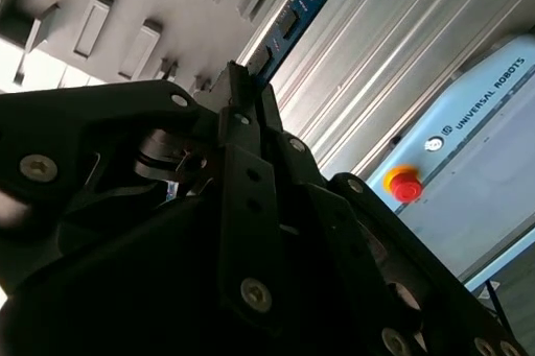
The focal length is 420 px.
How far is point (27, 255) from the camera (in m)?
0.072
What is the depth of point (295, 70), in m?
0.395
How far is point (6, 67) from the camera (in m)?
0.392
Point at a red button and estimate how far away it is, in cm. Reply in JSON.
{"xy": [405, 186], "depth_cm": 40.1}
